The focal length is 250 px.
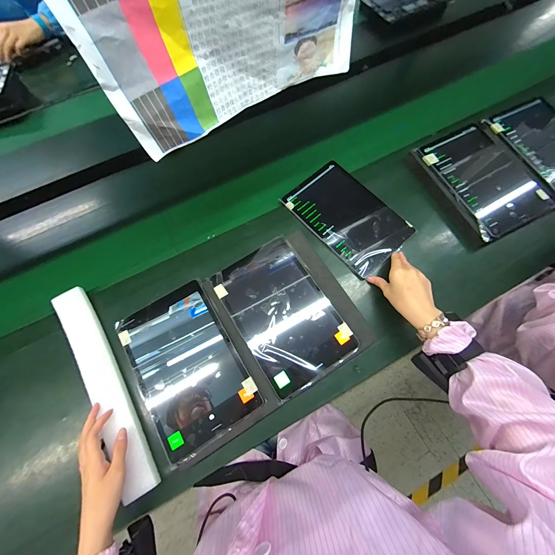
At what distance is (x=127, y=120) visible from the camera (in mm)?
259

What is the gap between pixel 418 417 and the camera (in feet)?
3.865

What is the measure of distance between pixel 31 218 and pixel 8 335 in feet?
0.957

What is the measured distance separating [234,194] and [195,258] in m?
0.187

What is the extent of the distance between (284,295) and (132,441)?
13.43 inches

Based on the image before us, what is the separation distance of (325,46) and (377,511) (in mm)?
522

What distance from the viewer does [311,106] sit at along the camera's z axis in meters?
0.724

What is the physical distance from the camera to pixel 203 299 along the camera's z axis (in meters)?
0.471

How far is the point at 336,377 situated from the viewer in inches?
17.89

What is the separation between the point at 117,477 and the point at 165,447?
65 mm

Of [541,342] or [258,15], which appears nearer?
[258,15]

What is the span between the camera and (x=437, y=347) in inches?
14.07

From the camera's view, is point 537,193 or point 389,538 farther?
point 537,193

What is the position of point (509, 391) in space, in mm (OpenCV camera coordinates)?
(289, 142, 308)

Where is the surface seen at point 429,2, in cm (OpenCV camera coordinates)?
(48.3, -87.7, 78.9)

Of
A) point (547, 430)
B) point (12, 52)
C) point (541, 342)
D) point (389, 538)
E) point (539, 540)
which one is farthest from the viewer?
point (12, 52)

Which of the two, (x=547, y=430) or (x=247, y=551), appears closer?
(x=247, y=551)

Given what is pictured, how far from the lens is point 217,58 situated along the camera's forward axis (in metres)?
0.274

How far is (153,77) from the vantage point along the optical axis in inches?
9.90

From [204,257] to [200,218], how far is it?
113 millimetres

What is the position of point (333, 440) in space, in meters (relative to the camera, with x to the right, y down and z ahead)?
(0.113, 0.329, 0.500)

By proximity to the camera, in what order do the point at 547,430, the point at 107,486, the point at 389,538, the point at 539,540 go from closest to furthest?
the point at 539,540, the point at 389,538, the point at 547,430, the point at 107,486

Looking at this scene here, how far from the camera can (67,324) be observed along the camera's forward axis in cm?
46.4
